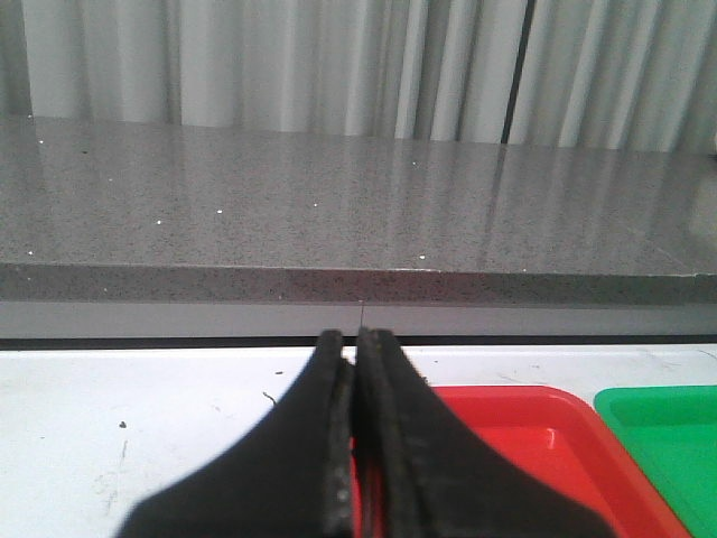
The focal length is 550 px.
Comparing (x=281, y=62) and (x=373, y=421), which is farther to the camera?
(x=281, y=62)

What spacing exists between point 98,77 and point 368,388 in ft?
3.835

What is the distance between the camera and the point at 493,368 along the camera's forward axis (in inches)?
23.12

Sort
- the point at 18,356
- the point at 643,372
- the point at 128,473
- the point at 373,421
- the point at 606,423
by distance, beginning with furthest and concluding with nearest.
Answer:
the point at 643,372 > the point at 18,356 > the point at 606,423 > the point at 128,473 > the point at 373,421

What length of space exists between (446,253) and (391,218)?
0.121 meters

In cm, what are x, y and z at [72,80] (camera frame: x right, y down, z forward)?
(-55.5, -31.7, 107.0)

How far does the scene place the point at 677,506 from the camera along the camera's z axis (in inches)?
15.20

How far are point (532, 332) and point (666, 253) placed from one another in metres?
0.200

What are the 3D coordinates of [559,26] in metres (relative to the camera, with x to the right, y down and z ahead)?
(0.422, -0.459, 1.168)

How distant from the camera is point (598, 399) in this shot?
0.501 meters

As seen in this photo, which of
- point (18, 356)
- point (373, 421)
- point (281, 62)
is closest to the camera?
point (373, 421)

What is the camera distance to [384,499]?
0.077m

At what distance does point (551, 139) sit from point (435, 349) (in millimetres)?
819

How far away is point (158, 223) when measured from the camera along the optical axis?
636 mm

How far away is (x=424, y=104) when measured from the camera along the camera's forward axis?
3.966 feet

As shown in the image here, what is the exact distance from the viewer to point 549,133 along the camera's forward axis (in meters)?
1.255

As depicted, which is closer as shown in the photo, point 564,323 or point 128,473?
point 128,473

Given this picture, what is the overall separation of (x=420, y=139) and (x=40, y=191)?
772mm

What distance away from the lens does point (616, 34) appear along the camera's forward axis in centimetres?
118.9

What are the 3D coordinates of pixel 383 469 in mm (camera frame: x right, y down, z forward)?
(4, 33, 80)

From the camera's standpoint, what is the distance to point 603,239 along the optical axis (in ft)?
2.314

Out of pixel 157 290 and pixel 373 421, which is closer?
pixel 373 421

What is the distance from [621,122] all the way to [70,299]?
3.833 feet
